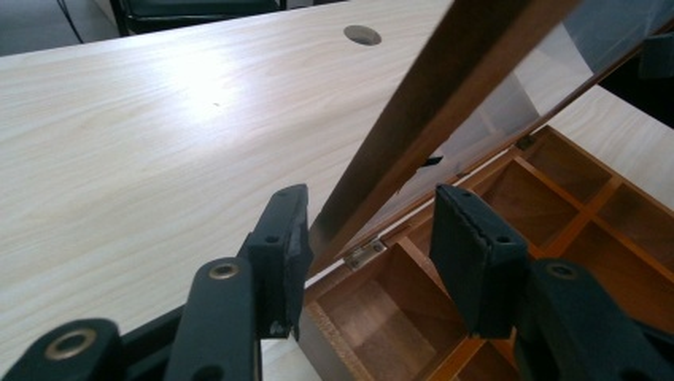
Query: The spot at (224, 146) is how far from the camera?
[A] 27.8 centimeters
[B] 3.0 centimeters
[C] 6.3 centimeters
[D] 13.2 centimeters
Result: [A] 27.8 centimeters
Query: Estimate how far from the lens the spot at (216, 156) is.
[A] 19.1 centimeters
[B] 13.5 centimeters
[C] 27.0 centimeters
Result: [C] 27.0 centimeters
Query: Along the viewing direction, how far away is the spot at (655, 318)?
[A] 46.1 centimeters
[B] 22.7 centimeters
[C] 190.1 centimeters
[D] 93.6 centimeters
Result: [B] 22.7 centimeters
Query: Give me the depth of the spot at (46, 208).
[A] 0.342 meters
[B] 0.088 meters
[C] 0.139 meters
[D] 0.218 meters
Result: [D] 0.218 meters
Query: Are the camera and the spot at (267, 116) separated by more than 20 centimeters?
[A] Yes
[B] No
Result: [A] Yes
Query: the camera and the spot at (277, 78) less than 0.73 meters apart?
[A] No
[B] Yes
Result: [B] Yes
